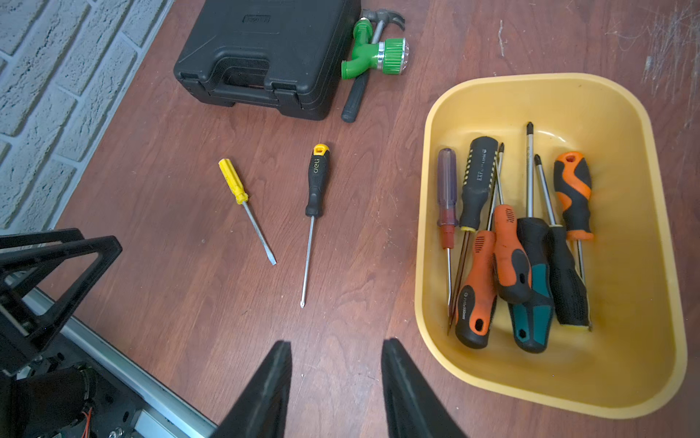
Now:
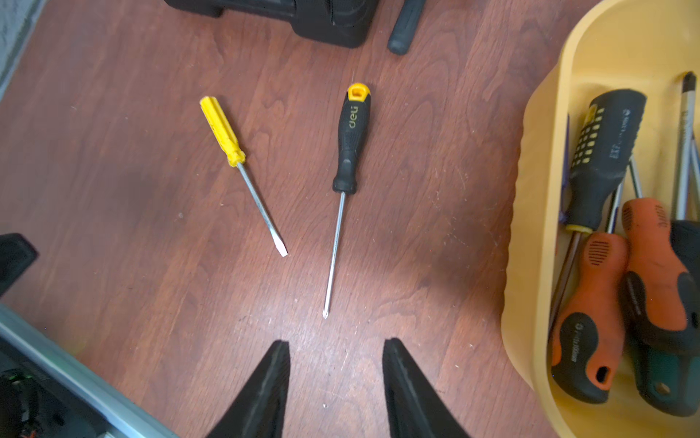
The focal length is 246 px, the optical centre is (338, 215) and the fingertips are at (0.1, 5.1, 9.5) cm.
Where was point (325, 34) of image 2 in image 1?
[299, 114]
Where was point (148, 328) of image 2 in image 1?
[177, 325]
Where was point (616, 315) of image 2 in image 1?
[487, 284]
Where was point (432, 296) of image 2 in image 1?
[377, 286]
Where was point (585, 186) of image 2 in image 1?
[467, 200]
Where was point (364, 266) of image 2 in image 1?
[329, 267]
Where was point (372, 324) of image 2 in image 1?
[335, 310]
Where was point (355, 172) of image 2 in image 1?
[321, 202]
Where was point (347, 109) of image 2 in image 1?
[313, 161]
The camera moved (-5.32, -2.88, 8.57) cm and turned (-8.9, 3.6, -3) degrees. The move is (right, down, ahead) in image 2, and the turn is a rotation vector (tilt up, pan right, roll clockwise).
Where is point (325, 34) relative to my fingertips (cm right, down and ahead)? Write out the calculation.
Match in image 1: (299, 114)
Lens distortion: small
With the camera's turn undone = (299, 114) rotated by (8.9, -3.6, 3) degrees = (286, 62)
Shift in x = 286 - 325 = -39 px
Pixels from centre = 286 - 338 = -52 px
Depth = (focal length * move right - pixels from centre * move ahead) / shift = (246 * (-5.32) - (-52) * 8.57) / (-39) = (-1308.72 - (-445.64)) / (-39) = -863.08 / (-39) = 22.1 cm
Right of the camera: about -1.1 cm
Down from the camera: about -15.2 cm
Offset = (right, down, depth) - fingertips = (-1.1, -15.2, 22.1) - (0.1, 5.1, 9.5) = (-1.2, -20.3, 12.6) cm
Between the fingers? no
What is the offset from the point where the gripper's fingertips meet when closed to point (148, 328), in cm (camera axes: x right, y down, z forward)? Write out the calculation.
Match in image 1: (177, 325)
Lens distortion: small
With the camera's turn undone = (177, 325) rotated by (8.9, -3.6, 3) degrees = (159, 277)
Shift in y = 277 - 328 = -51 px
Pixels from centre = 277 - 215 = 62 px
Depth = (focal length * move down - pixels from centre * move ahead) / shift = (246 * (-2.88) - 62 * 8.57) / (-51) = (-708.48 - 531.34) / (-51) = -1239.82 / (-51) = 24.3 cm
Right of the camera: about -18.8 cm
Down from the camera: about 10.4 cm
Offset = (right, down, depth) - fingertips = (-18.8, 10.4, 24.3) - (0.1, 5.1, 9.5) = (-18.9, 5.3, 14.8) cm
Between the fingers? no
